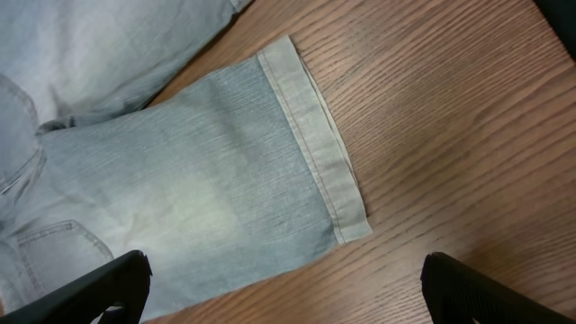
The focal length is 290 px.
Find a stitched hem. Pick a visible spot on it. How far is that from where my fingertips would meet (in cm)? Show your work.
Where the fingertips would meet: pixel (284, 268), depth ≈ 9.5 cm
Stitched hem: pixel (291, 80), depth ≈ 28.2 cm
Ahead = object depth − fingertip depth = 28.2 − 9.5 = 18.7 cm
Right of the fingertips ≈ 0.6 cm
Down from the fingertips ≈ -11.2 cm
Distance = √(ahead² + right² + down²) = √(18.7² + 0.6² + (-11.2)²) = 21.8 cm
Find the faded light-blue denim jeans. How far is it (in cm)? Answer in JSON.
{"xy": [204, 180], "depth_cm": 32.1}
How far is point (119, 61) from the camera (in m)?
0.332
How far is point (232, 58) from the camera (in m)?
0.296
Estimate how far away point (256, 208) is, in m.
0.309
